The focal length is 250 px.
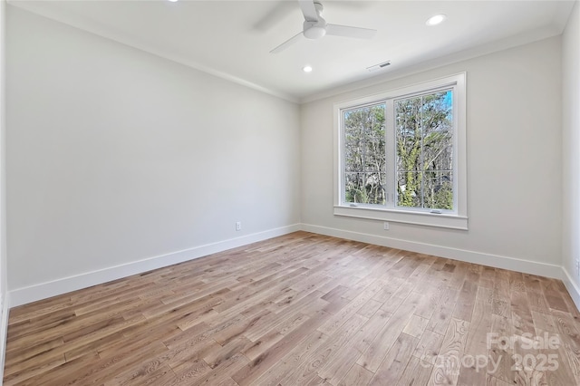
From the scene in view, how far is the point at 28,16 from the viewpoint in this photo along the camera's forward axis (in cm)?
226

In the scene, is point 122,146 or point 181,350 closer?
point 181,350

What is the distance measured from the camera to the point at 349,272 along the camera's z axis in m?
2.93

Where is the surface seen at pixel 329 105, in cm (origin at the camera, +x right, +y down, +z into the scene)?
(75, -166, 466)

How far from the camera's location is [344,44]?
9.75 feet

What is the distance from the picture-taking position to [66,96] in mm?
2439

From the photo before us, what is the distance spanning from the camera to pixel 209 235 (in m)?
3.65

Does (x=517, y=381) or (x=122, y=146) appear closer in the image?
(x=517, y=381)

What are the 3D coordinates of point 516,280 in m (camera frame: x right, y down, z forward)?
(2.42, 0.94, 2.64)

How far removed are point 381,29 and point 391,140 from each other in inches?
67.2

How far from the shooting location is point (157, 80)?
10.1 feet

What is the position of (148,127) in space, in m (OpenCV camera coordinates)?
(-1.72, -0.80, 2.99)

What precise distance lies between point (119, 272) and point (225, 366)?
2.01m

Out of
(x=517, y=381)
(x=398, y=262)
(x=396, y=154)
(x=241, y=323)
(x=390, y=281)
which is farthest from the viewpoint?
(x=396, y=154)

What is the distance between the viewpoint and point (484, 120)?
3.06m

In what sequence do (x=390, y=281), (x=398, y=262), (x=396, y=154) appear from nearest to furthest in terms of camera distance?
(x=390, y=281), (x=398, y=262), (x=396, y=154)

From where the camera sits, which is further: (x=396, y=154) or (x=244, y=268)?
(x=396, y=154)

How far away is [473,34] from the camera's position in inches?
109

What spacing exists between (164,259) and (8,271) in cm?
132

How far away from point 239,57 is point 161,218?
2.33m

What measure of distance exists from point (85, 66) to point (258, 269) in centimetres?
288

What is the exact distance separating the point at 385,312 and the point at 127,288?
8.28 ft

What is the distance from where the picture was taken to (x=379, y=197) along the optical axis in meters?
4.17
